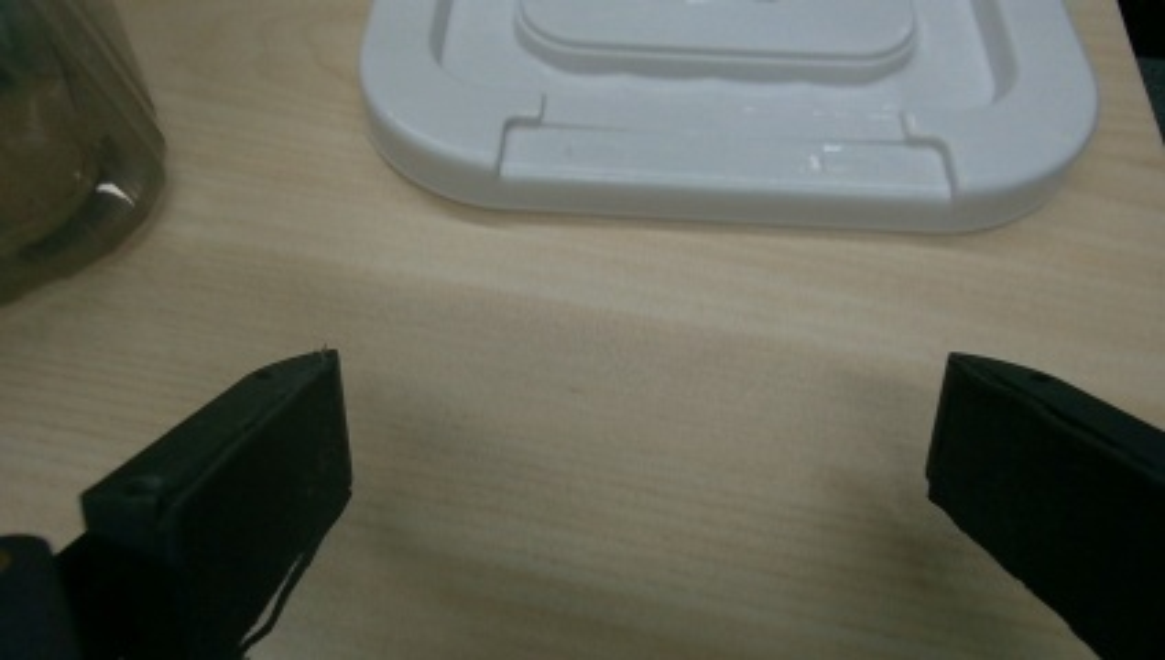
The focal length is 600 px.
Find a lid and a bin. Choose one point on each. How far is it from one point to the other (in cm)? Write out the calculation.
Lid: pixel (729, 125), depth: about 13.6 cm
Bin: pixel (61, 152), depth: about 12.9 cm
Offset in the image plane: about 14.7 cm
Depth offset = 13.6 - 12.9 = 0.7 cm
Straight-line distance = sqrt(offset in the image plane^2 + depth offset^2) = sqrt(14.7^2 + 0.7^2) = 14.7 cm
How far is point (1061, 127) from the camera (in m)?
0.125
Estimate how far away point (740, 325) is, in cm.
11.9
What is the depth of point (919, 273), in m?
0.125
